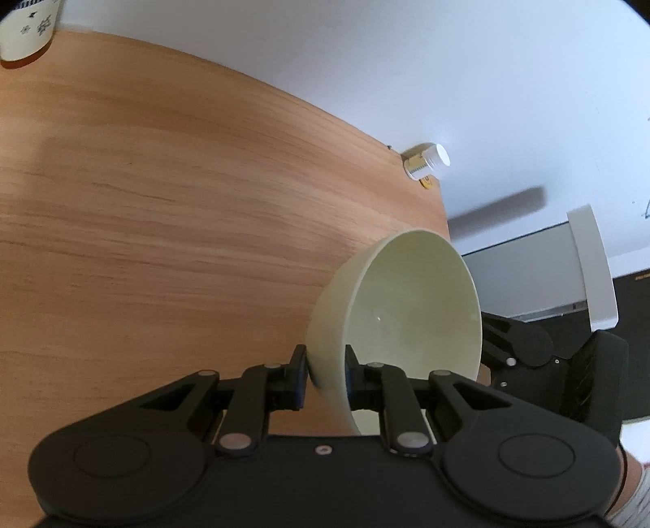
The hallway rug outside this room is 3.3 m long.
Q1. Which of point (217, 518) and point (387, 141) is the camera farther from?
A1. Point (387, 141).

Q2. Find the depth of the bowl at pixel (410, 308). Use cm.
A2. Approximately 19.3 cm.

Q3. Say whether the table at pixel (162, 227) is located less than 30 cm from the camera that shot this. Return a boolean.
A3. True

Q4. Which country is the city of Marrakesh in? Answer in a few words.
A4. Morocco

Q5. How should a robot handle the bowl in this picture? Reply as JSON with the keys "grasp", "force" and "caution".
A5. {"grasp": "pinch the rim with one finger inside and one outside", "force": "gentle but firm", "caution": "keep it over the table so it doesn't fall off the edge"}

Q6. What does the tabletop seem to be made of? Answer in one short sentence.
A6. It seems to be made of wood or a wood-look laminate.

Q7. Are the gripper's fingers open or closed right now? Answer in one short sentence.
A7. The gripper is partly open, with a gap between its two fingers.

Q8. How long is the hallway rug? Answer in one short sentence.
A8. The hallway rug is 3.3 m long.

